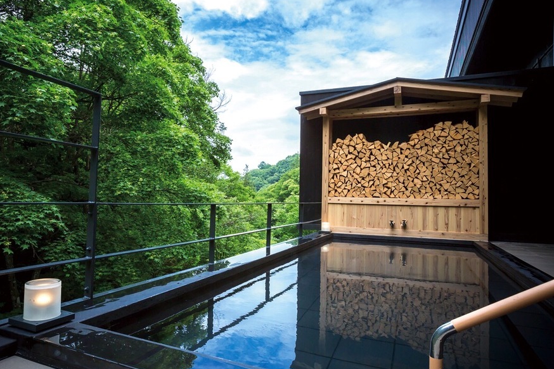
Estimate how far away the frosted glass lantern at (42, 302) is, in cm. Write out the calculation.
Edge pixels: (42, 278), (42, 321)
Real size ≈ 17.6 cm
Size in pixels = 321 − 278 = 43 px
Focal length ≈ 350 px
Distance = focal length × real size ÷ size in pixels = 350 × 17.6 ÷ 43 = 143.3 cm
